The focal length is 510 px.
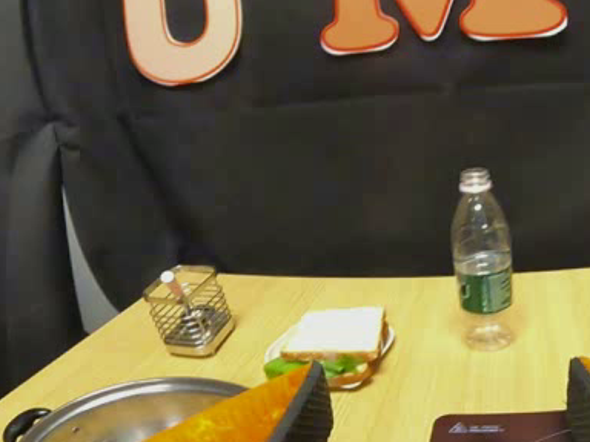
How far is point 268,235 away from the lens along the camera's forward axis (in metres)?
0.93

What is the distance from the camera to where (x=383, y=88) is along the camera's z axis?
707 millimetres

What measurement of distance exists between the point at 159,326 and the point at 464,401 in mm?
398

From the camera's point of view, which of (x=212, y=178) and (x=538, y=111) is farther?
(x=212, y=178)

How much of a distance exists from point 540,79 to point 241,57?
480 mm

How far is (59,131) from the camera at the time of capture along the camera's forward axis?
0.97 meters

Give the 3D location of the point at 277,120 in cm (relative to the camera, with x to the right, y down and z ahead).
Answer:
(-3.3, -18.7, 80.2)

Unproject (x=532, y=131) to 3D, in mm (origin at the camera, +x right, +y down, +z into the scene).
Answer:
(349, -149, 650)

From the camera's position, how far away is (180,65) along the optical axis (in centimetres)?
82.6

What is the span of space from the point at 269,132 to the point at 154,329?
409 millimetres

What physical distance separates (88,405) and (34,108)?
0.78 metres

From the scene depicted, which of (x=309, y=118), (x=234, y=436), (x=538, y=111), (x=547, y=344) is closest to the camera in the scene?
(x=234, y=436)

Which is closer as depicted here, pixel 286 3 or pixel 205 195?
pixel 286 3

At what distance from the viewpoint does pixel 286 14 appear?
70.7 cm

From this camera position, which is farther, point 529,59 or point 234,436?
point 529,59

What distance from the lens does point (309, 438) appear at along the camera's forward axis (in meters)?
0.13

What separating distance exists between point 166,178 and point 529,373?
76.3 centimetres

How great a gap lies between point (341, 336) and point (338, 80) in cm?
43.8

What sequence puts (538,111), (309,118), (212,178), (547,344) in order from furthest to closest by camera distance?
(212,178) → (309,118) → (538,111) → (547,344)

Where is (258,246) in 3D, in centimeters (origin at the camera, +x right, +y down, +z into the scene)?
(-7.1, 5.6, 94.6)

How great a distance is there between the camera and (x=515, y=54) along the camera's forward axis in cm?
60.5

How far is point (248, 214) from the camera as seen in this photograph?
91.9cm

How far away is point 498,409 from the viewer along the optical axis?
0.41 m
